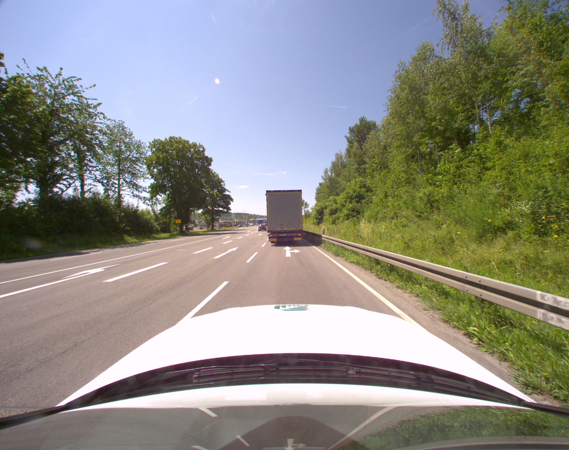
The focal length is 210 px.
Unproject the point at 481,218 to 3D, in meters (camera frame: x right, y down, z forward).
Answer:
(6.66, -0.17, 7.33)

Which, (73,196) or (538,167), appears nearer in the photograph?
(538,167)

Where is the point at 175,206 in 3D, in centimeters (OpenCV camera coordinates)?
(-1995, -294, 3774)

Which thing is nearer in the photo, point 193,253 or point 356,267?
point 356,267

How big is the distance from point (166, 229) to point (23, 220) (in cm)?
2672

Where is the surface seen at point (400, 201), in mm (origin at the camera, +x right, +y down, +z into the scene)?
(8676, -1700, 16455)

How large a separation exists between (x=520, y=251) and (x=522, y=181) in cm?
363

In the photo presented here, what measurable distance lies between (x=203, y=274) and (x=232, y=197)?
61250mm

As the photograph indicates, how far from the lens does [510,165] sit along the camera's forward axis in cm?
821

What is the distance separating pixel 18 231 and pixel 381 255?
25.9 meters

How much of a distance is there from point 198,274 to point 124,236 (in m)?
26.3

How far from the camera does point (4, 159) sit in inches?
606

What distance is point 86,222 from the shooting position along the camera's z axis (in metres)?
22.6

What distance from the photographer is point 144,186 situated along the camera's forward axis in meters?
32.0

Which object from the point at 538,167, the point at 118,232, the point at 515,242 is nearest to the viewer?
the point at 515,242

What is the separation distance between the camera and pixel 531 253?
5158 mm

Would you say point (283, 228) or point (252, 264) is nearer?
point (252, 264)

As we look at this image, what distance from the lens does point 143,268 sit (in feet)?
26.1

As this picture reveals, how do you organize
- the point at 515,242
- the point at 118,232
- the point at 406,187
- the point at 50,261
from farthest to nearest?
the point at 118,232, the point at 406,187, the point at 50,261, the point at 515,242

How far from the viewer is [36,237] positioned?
57.5 ft

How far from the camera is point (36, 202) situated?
66.9ft

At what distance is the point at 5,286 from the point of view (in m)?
5.71

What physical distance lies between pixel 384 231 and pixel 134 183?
3510cm
